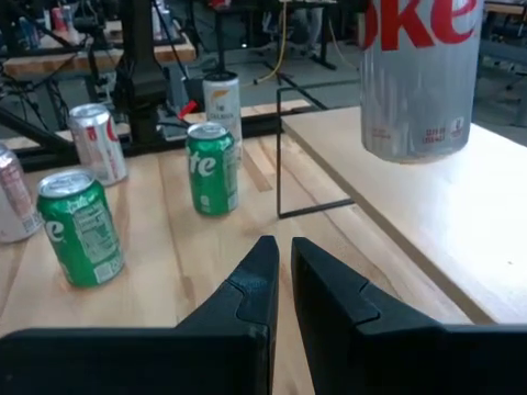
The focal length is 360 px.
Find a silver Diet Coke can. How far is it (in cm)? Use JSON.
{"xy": [418, 34], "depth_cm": 18.5}
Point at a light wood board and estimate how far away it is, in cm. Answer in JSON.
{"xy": [492, 213], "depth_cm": 25.6}
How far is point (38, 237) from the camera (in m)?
0.479
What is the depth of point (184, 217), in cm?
51.0
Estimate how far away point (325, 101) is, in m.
3.372
